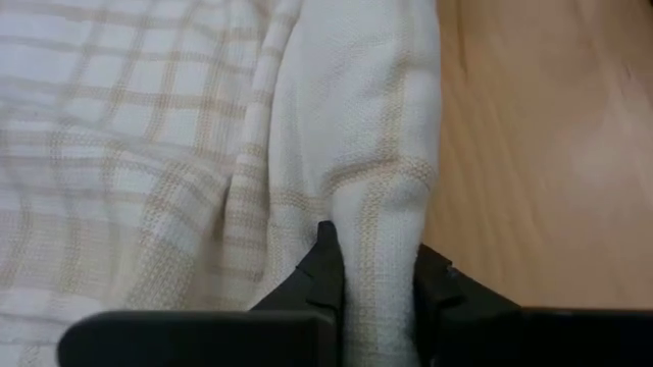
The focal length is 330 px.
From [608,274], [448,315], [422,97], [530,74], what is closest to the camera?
[448,315]

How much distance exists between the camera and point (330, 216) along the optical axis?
102 millimetres

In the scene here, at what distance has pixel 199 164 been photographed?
11.8 centimetres

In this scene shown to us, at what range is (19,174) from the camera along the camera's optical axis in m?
0.118

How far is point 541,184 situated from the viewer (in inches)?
4.97

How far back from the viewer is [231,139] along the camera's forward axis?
12.8 centimetres

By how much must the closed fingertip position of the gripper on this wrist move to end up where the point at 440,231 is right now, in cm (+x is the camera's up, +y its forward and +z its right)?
(0.3, 0.9, 3.0)

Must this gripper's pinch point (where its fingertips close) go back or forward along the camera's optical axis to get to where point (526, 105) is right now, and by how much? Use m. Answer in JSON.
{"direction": "forward", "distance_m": 0.030}

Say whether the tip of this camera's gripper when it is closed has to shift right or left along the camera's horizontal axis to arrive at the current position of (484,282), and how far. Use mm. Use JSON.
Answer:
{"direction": "right", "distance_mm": 43}

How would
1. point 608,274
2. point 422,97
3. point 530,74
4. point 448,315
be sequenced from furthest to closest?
point 530,74 → point 608,274 → point 422,97 → point 448,315

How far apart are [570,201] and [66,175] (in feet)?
0.613

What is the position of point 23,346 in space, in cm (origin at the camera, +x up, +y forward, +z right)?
(-5.0, 10.4, -9.7)

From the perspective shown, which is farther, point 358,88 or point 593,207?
point 593,207

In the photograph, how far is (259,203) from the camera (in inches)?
4.58

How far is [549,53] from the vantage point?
0.152 metres

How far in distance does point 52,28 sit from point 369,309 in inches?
7.03

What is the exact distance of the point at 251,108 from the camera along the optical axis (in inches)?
5.05

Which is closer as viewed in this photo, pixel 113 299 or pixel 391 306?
pixel 391 306

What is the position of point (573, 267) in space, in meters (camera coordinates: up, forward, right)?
(-0.029, 0.118, 0.088)

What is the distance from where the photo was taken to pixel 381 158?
3.60 inches

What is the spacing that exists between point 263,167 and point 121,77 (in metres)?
0.075

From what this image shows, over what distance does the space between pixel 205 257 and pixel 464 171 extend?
0.099m

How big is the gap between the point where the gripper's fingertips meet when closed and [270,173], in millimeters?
40

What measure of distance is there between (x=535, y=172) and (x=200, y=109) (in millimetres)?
134

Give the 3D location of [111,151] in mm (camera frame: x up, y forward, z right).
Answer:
(13, 116, -77)

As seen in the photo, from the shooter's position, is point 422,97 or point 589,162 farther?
point 589,162

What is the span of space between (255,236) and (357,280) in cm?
5.2
